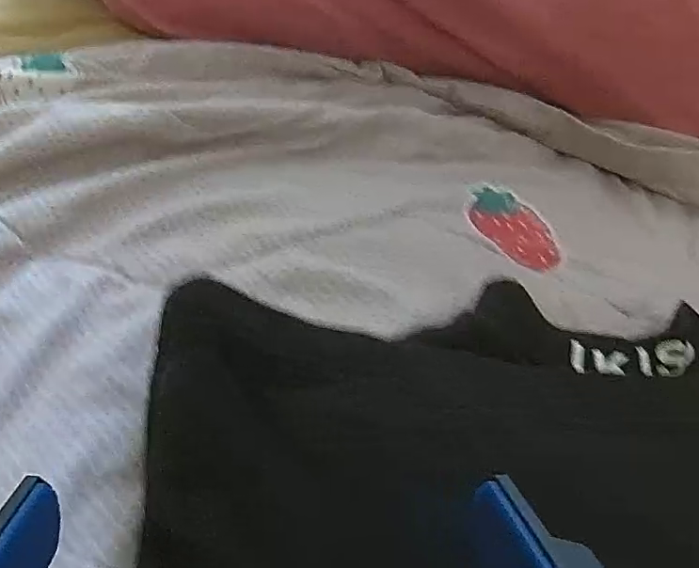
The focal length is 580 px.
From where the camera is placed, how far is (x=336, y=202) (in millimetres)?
308

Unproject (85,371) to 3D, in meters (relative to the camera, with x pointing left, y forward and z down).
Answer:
(0.096, 0.194, 0.031)

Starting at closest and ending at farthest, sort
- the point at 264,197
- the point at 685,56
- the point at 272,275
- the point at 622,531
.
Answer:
the point at 622,531 → the point at 272,275 → the point at 264,197 → the point at 685,56

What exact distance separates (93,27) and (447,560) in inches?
19.33

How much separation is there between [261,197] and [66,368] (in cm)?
13.8

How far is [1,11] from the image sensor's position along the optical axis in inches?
17.86

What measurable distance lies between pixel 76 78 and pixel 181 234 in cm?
16.5

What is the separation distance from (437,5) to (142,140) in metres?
0.233

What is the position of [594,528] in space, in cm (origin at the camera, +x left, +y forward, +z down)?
(-9.3, 18.5, 8.6)

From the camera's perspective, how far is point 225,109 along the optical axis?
311 mm

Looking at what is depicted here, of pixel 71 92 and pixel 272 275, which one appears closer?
pixel 272 275

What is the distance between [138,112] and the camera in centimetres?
28.3

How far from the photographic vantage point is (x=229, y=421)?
16.7cm

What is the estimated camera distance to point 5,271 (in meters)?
0.218

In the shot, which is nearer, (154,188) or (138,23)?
(154,188)

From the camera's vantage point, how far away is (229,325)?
0.579 ft

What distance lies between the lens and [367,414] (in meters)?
0.187

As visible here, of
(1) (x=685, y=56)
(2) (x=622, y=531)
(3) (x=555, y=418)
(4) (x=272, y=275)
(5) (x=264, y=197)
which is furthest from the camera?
(1) (x=685, y=56)

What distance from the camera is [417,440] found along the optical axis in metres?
0.186

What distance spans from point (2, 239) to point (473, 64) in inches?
13.55

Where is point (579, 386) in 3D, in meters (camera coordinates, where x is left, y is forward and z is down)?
(-0.104, 0.242, 0.043)

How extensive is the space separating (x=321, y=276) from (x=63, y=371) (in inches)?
4.81

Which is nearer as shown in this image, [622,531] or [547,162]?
[622,531]
